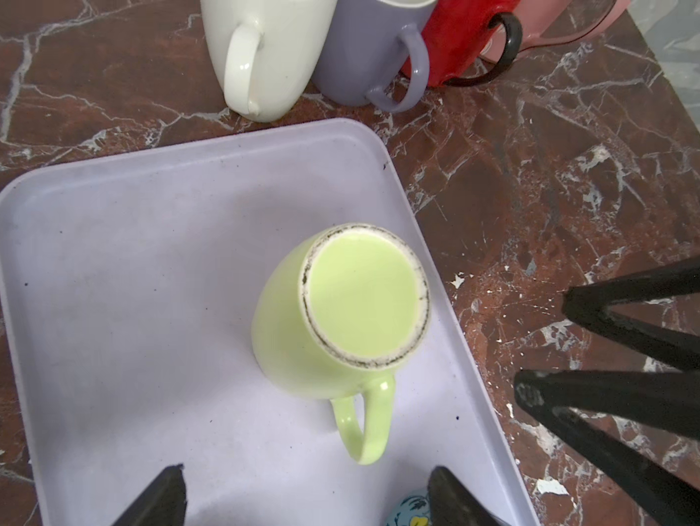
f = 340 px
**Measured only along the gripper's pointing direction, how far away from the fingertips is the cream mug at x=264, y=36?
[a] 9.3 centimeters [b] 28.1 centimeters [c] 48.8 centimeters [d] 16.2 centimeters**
d

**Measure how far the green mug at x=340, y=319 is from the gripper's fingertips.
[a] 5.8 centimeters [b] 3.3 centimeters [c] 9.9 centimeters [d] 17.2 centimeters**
a

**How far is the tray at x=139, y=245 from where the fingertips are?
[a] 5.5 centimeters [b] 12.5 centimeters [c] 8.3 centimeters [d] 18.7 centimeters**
d

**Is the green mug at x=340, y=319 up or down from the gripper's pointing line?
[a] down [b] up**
b

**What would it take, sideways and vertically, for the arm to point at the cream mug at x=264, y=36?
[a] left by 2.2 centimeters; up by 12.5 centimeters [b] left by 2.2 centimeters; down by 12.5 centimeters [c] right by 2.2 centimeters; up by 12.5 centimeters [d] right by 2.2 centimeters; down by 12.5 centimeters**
a

